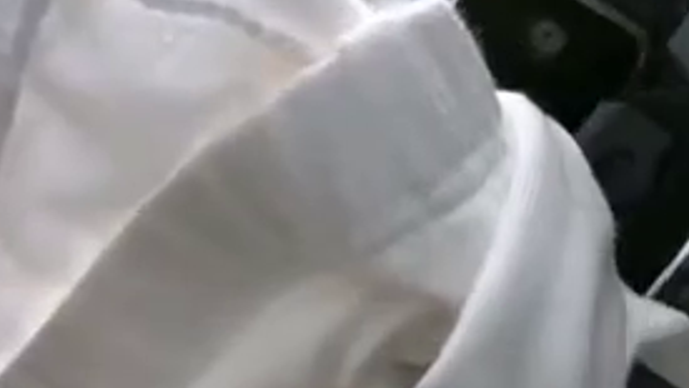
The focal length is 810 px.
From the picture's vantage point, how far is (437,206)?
94 millimetres

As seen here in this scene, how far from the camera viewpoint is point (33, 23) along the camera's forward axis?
0.12 metres

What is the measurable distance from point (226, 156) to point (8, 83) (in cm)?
3.9

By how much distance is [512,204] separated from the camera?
0.09 metres

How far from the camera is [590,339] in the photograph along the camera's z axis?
0.276 feet

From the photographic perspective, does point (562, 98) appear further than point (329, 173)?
Yes

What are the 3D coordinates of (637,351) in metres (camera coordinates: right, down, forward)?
(0.036, 0.019, 0.095)

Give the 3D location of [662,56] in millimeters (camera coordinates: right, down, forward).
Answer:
(68, -30, 170)

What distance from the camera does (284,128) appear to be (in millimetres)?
95

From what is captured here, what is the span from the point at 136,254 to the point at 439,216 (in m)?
0.04

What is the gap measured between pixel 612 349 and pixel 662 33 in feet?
0.35

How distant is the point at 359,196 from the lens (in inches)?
3.73

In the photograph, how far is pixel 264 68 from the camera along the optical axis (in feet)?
0.35

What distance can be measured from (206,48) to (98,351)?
42 millimetres

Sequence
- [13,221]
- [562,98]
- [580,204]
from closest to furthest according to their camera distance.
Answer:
[580,204] → [13,221] → [562,98]

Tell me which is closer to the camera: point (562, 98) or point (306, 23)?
point (306, 23)

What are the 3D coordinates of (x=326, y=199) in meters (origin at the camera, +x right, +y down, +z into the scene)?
(-0.002, 0.001, 0.095)

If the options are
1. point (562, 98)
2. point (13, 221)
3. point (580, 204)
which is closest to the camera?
point (580, 204)

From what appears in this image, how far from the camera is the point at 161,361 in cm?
10.8

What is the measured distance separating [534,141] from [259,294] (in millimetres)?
38

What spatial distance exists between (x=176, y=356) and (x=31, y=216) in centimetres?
3.0

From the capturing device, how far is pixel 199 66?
4.27 inches
